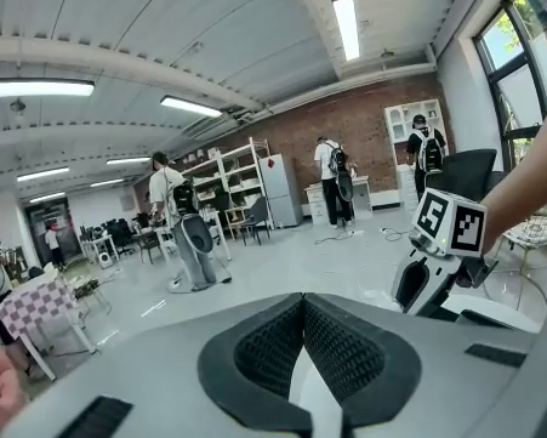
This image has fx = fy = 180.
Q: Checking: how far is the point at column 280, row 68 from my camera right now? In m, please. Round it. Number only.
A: 3.49
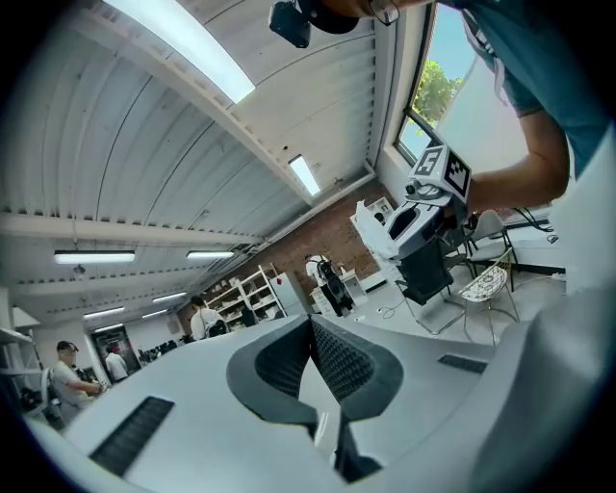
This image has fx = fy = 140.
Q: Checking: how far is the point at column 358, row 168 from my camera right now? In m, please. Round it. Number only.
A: 4.97
